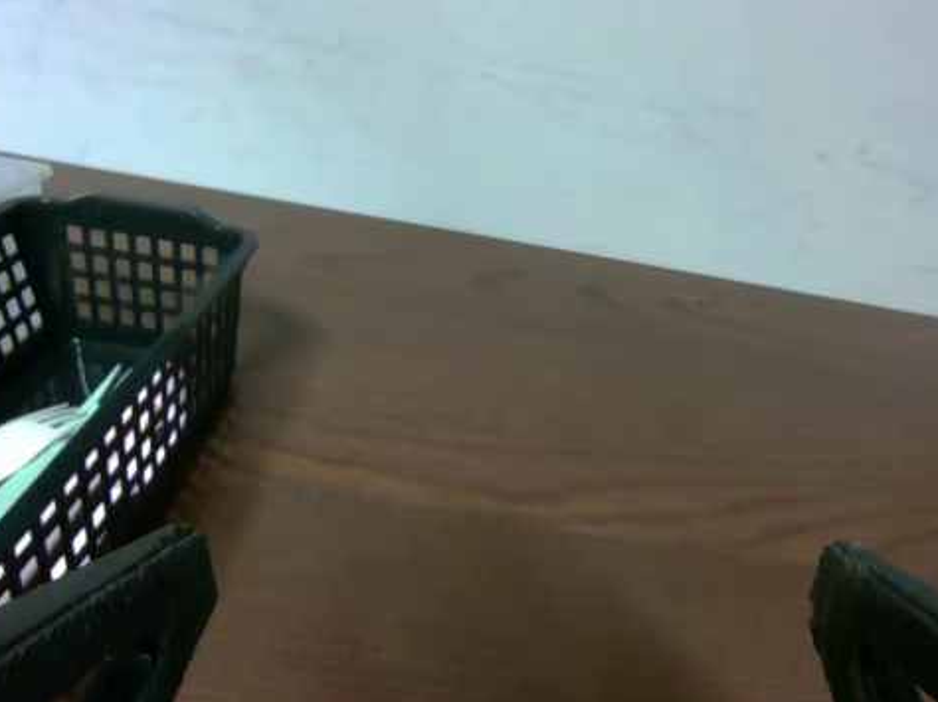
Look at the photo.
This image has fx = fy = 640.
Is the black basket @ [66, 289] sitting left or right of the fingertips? left
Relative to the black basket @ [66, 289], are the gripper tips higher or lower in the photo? lower
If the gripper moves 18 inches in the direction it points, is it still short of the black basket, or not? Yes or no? no
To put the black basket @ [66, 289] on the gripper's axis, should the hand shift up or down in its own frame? down
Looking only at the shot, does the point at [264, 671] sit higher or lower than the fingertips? lower
